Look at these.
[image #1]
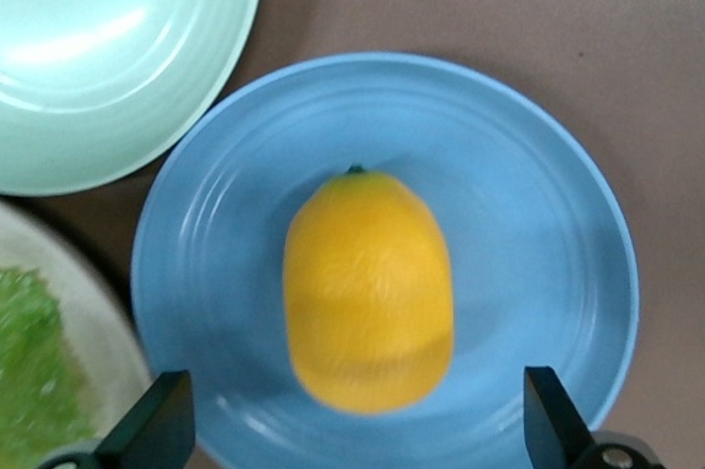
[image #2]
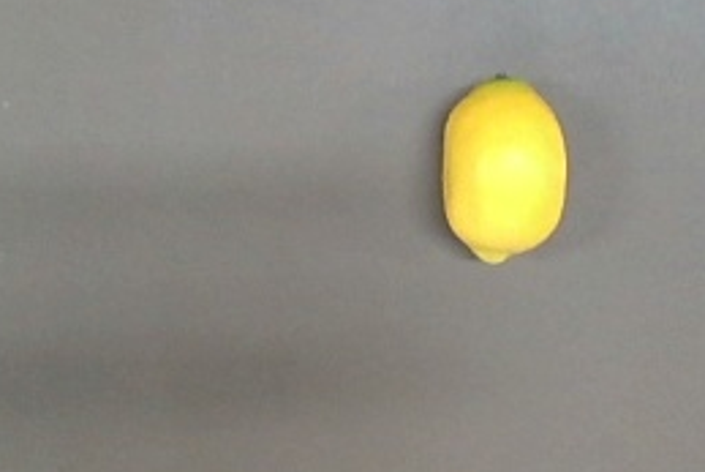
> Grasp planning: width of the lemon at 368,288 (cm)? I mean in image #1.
5.6
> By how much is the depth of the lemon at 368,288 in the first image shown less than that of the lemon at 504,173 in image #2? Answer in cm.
32.5
